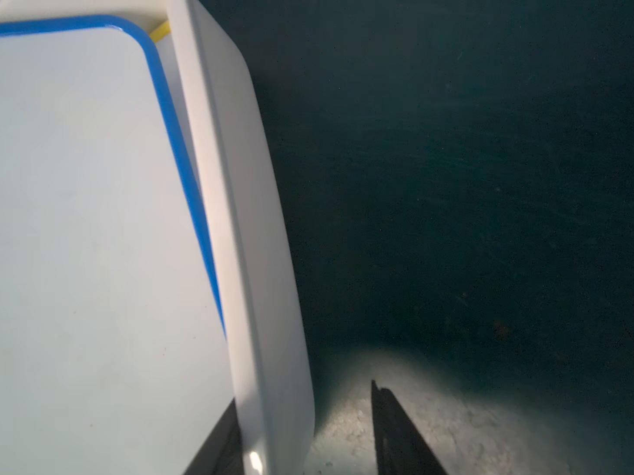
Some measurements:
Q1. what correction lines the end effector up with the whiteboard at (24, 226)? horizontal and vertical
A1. left by 13.2 cm / up by 3.5 cm

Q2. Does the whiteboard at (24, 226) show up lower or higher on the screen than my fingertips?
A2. higher

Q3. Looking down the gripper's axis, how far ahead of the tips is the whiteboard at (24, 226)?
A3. 6.3 cm

